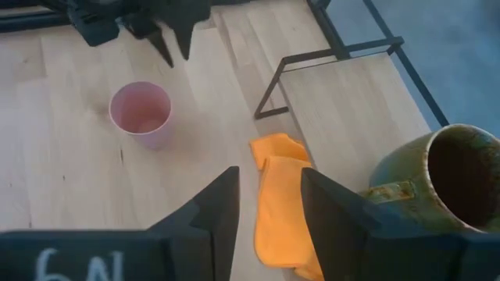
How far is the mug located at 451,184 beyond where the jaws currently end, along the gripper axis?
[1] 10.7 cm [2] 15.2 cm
[2]
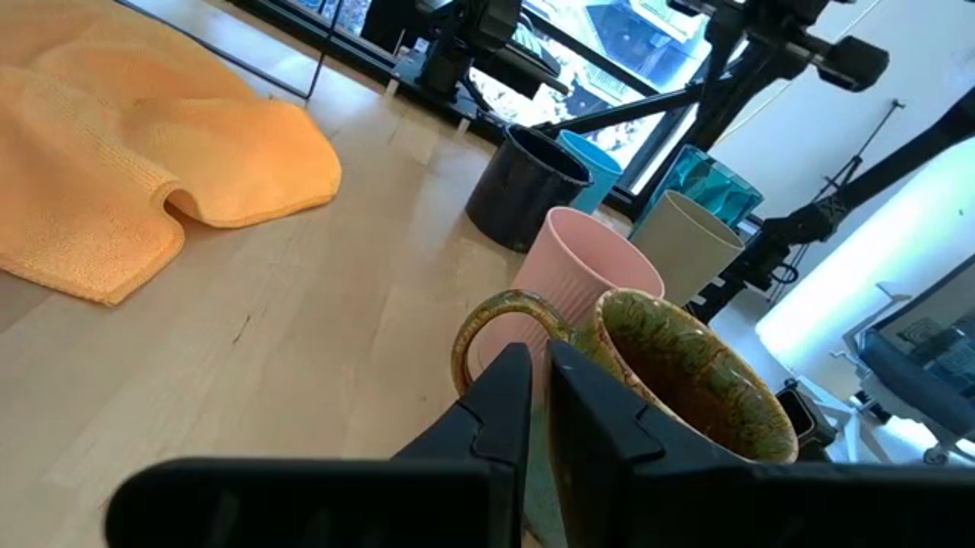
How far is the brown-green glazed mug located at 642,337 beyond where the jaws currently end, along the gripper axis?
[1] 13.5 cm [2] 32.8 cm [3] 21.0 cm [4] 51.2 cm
[1]
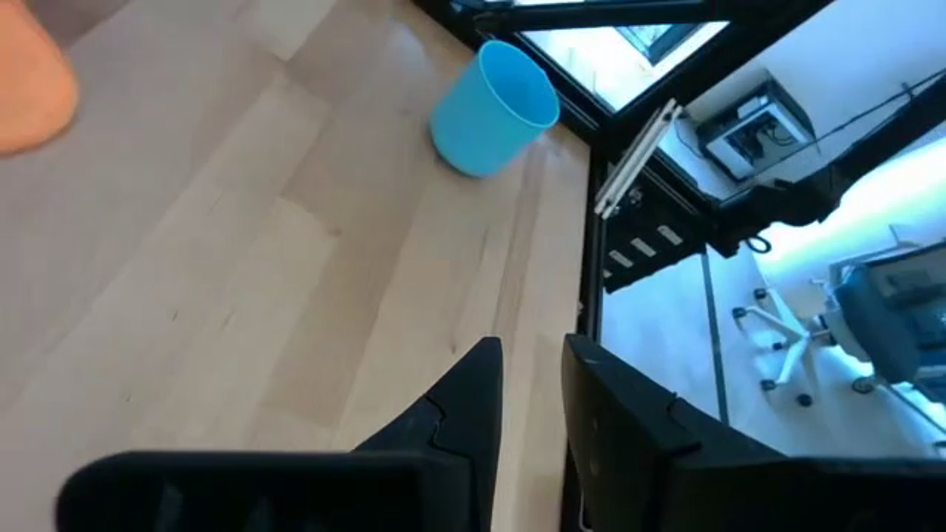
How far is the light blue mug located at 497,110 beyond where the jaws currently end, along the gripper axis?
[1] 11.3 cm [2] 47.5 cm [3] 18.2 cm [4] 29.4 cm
[4]
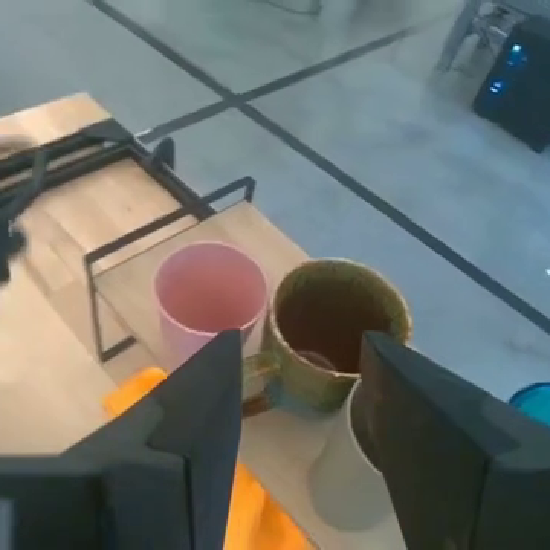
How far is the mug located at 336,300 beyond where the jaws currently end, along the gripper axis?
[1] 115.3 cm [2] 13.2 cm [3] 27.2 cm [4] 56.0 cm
[3]
